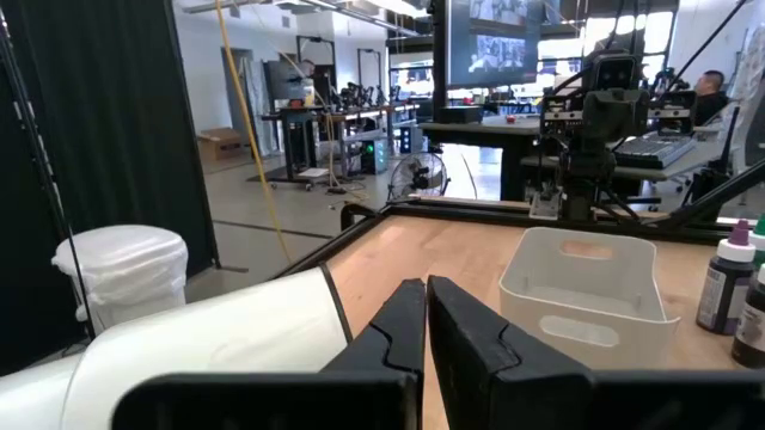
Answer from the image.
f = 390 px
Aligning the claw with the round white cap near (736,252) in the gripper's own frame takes 13.0 inches to the right and 4.0 inches down.
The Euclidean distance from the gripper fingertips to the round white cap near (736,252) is 16.7 inches.
